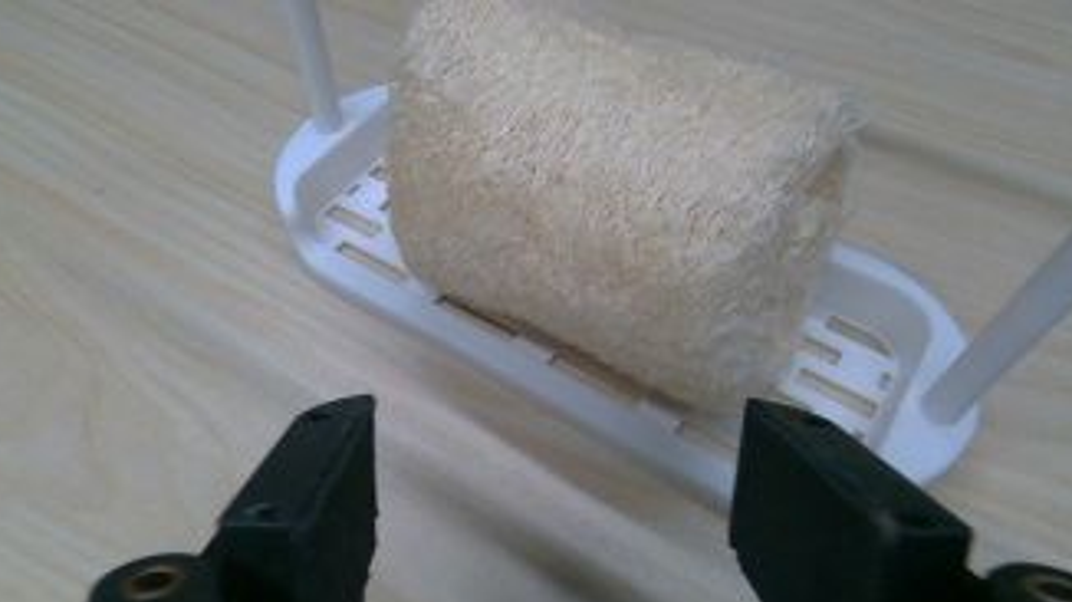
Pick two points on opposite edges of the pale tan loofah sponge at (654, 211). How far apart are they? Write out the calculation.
Physical span ≈ 8.1 cm
Endpoints: (395, 125), (819, 266)
Apparent span = √((819 - 395)² + (266 - 125)²) = 447 px
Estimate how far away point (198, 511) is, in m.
0.15
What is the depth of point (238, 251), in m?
0.18
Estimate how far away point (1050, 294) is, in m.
0.10
